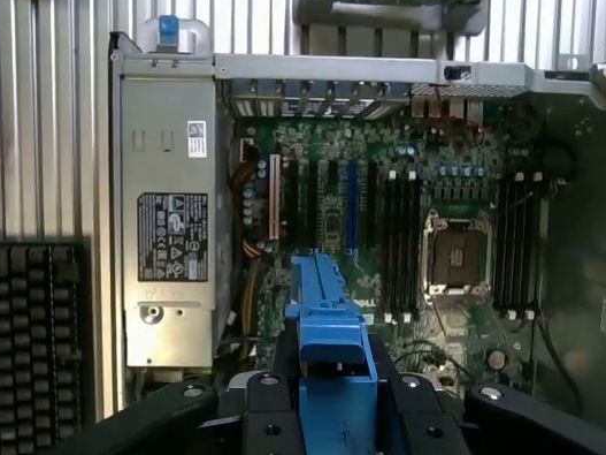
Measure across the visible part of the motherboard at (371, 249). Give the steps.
Actual size ≈ 32.0 cm
Opposite edges: (244, 249), (538, 249)
Size in pixels = 538 − 244 = 294 px
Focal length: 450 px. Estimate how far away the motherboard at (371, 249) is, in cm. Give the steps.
Depth = focal length × actual size / size in pixels = 450 × 32.0 / 294 = 49.0 cm
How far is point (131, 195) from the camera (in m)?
0.322
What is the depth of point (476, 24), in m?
0.487
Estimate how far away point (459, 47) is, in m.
0.492
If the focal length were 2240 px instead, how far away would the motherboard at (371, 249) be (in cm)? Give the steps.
Depth = focal length × actual size / size in pixels = 2240 × 32.0 / 294 = 243.8 cm
